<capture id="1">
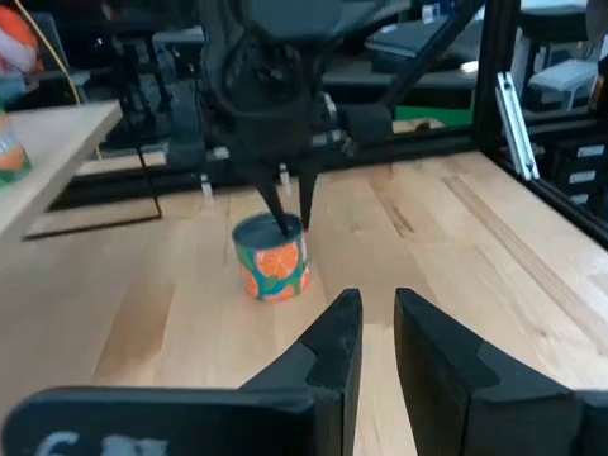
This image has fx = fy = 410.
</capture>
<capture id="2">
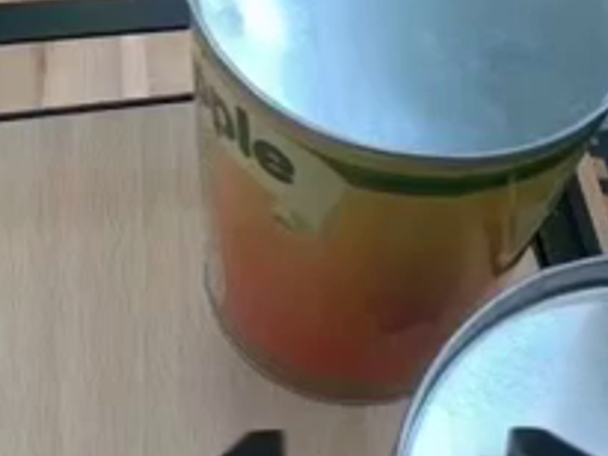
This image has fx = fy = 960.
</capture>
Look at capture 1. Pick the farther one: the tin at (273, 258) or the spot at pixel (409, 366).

The tin at (273, 258).

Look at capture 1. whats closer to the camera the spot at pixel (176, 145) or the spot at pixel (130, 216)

The spot at pixel (176, 145).

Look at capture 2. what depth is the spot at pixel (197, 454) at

34.8 cm.

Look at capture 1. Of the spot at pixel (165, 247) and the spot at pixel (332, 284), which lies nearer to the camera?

The spot at pixel (332, 284).

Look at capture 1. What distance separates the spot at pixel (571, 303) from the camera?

32.8 cm.

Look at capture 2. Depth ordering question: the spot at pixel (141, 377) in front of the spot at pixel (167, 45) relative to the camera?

Yes.

